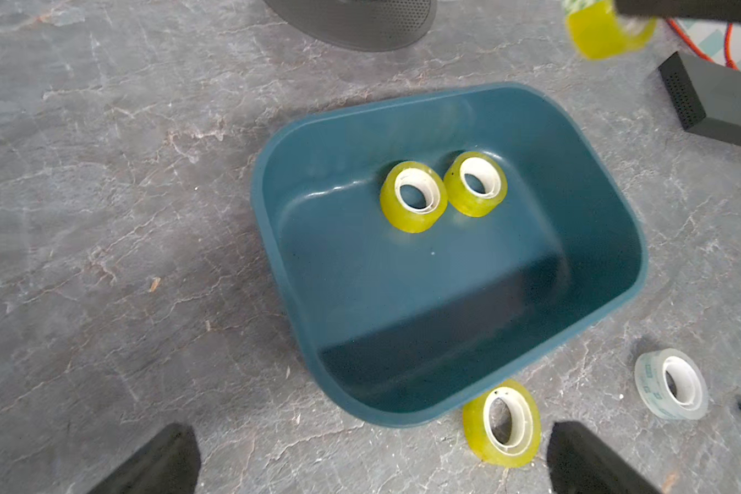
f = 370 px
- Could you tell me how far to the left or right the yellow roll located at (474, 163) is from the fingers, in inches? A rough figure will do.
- Right by 3 in
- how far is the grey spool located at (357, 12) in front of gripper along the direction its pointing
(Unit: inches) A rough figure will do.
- 14 in
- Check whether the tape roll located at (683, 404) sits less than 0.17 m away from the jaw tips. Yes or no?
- No
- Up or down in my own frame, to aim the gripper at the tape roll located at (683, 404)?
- Down
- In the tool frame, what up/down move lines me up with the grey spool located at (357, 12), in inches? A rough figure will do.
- Up by 4 in
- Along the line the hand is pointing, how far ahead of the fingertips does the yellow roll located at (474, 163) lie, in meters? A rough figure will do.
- 0.23 m
